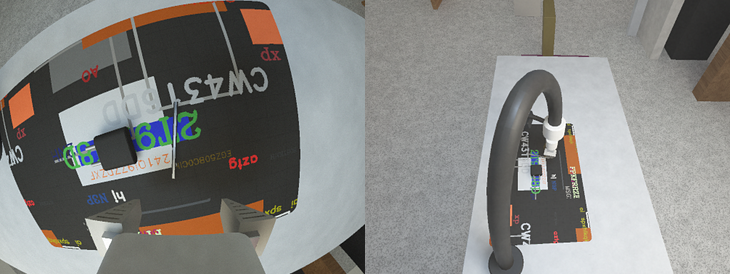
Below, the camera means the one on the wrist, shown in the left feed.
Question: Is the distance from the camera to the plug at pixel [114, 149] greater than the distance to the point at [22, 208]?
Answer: No

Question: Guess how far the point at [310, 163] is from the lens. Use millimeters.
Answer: 174 millimeters

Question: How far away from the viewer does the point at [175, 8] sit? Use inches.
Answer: 5.5 inches

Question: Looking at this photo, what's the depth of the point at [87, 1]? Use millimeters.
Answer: 710 millimeters

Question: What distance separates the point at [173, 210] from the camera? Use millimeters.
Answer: 179 millimeters

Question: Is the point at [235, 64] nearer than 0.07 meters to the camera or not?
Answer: No

